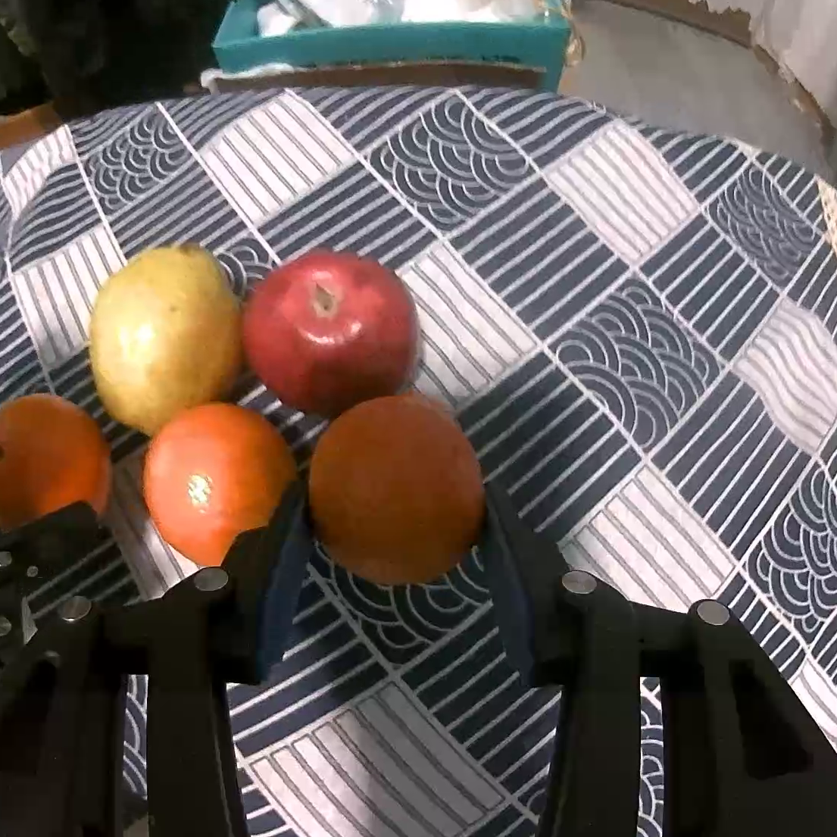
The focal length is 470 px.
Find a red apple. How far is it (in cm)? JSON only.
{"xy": [331, 322], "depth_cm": 16.5}
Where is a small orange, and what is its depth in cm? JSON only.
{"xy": [217, 466], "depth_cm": 14.6}
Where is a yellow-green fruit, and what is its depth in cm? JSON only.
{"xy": [167, 315], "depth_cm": 16.4}
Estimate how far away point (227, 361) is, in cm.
18.4
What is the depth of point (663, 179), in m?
0.231
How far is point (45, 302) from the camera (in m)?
0.222
